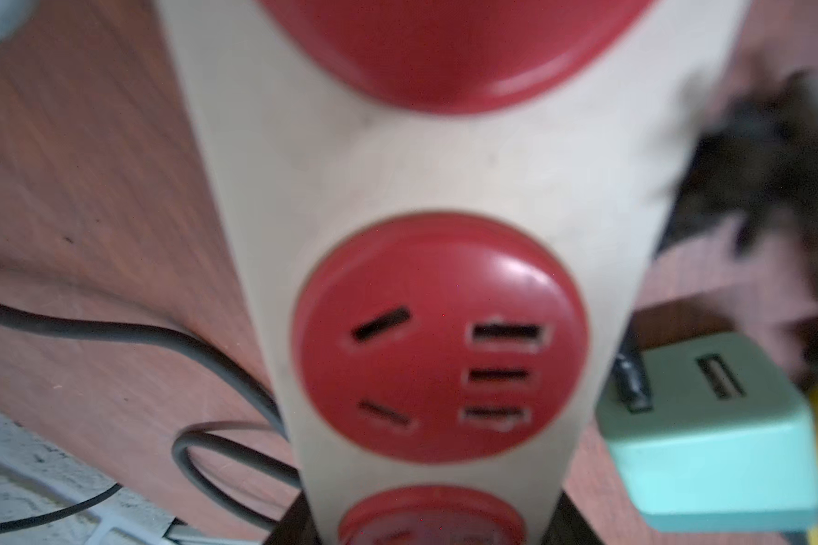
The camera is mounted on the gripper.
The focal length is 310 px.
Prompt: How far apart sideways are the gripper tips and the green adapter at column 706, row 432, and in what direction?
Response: Right 6.0 cm

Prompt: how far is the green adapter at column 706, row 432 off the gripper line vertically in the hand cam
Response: Up 2.9 cm

